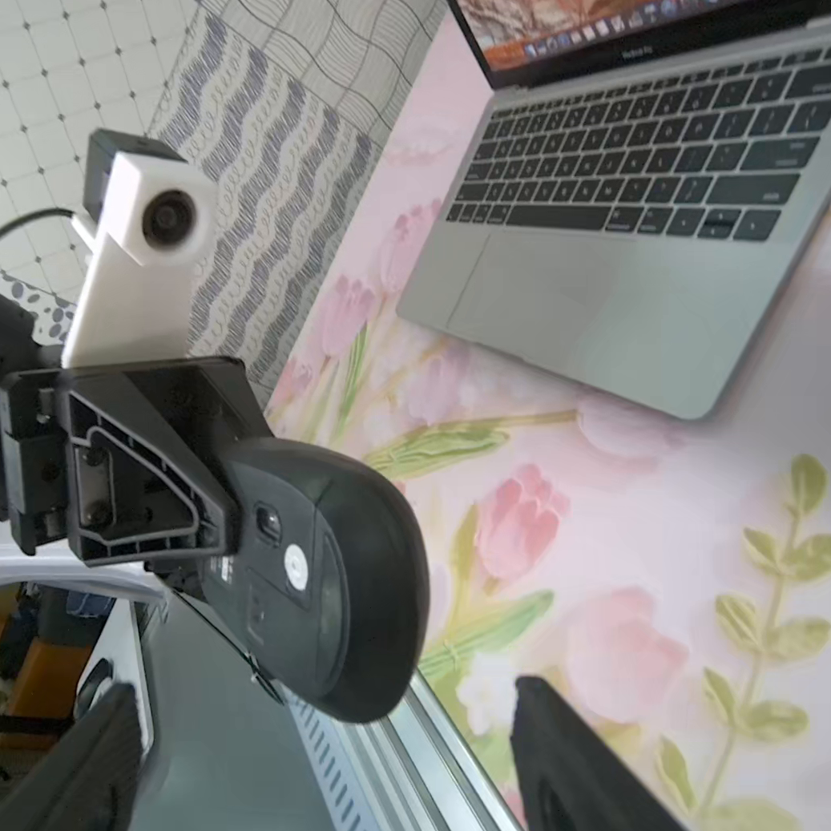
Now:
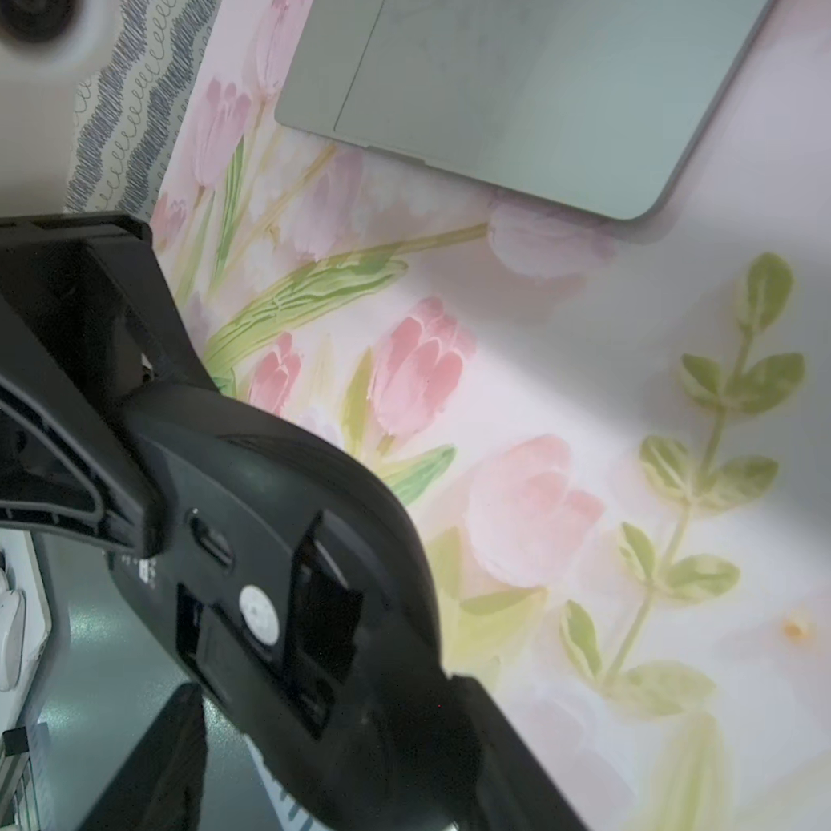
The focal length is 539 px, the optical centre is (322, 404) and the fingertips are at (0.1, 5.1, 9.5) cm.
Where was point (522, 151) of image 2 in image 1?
[602, 359]
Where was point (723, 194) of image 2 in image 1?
[765, 407]
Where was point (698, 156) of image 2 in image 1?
[742, 377]
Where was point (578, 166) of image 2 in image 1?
[649, 374]
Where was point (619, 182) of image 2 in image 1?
[682, 388]
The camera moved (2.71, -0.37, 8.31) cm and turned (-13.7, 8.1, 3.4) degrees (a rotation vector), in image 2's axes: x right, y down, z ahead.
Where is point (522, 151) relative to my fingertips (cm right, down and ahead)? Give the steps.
Same point in image 1: (602, 359)
Lens distortion: small, but non-square pixels can throw off triangulation
Estimated depth ≈ 25.6 cm
Right of the camera ≈ 9.5 cm
Down from the camera ≈ -11.2 cm
From the fingertips = (right, down, depth) - fingertips = (9.5, -11.2, 25.6) - (0.1, 5.1, 9.5) = (9.4, -16.3, 16.1) cm
Between the fingers? no
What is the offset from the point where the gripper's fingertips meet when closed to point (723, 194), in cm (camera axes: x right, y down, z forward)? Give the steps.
Same point in image 1: (765, 407)
Lens distortion: small
Without the rotation = (765, 407) rotated by (13.7, -8.1, -3.4) degrees = (657, 259)
Parallax in x = 657 - 723 = -66 px
Pixels from centre = 657 - 322 = 335 px
Depth = (focal length · move right - pixels from centre · move ahead) / parallax = (539 · 2.71 - 335 · 8.31) / (-66) = (1460.69 - 2783.85) / (-66) = -1323.16 / (-66) = 20.0 cm
Right of the camera ≈ 14.9 cm
Down from the camera ≈ -7.3 cm
From the fingertips = (right, down, depth) - fingertips = (14.9, -7.3, 20.0) - (0.1, 5.1, 9.5) = (14.8, -12.4, 10.5) cm
Between the fingers? no
